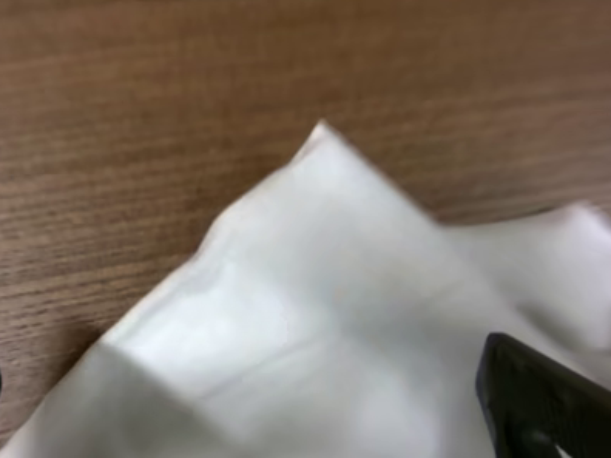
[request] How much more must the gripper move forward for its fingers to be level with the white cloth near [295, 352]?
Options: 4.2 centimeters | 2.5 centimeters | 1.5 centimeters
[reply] 2.5 centimeters
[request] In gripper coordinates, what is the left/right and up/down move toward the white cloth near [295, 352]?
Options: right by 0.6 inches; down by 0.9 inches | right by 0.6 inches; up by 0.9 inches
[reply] right by 0.6 inches; down by 0.9 inches
